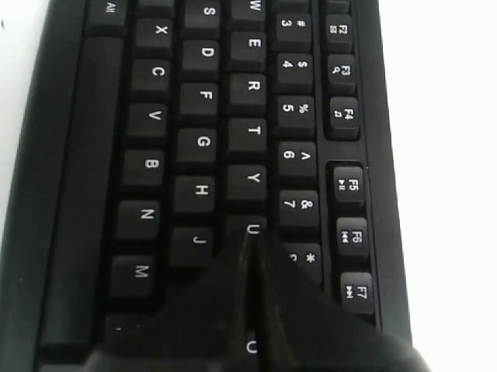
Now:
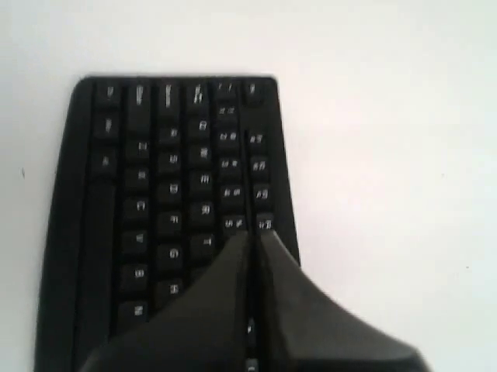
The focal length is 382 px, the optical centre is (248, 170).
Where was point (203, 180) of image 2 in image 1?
[250, 43]
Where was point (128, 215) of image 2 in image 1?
[139, 84]
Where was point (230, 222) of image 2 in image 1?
[288, 106]
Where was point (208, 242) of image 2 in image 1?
[256, 130]
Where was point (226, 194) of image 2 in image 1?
[284, 65]
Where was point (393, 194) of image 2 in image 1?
out of view
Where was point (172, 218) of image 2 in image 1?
[204, 94]
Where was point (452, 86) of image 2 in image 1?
out of view
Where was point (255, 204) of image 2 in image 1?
[327, 82]
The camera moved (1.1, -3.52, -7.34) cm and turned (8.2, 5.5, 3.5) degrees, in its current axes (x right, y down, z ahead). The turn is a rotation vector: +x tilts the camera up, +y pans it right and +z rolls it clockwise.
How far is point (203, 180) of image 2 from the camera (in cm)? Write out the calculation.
Match in image 1: (250, 43)
Lens distortion: small
With the camera's turn undone = (250, 43) rotated by (-8.2, -5.5, -3.5) degrees = (208, 102)
Parallax in y = 102 − 180 = -78 px
Pixels from centre = 102 − 170 = -68 px
Depth = (focal length × move down − pixels from centre × move ahead) / parallax = (382 × (-3.52) − (-68) × (-7.34)) / (-78) = (-1344.64 − 499.12) / (-78) = -1843.76 / (-78) = 23.6 cm
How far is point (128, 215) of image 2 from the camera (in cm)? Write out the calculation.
Match in image 1: (139, 84)
Lens distortion: small
With the camera's turn undone = (139, 84) rotated by (-8.2, -5.5, -3.5) degrees = (97, 146)
Parallax in y = 146 − 215 = -69 px
Pixels from centre = 146 − 170 = -24 px
Depth = (focal length × move down − pixels from centre × move ahead) / parallax = (382 × (-3.52) − (-24) × (-7.34)) / (-69) = (-1344.64 − 176.16) / (-69) = -1520.8 / (-69) = 22.0 cm
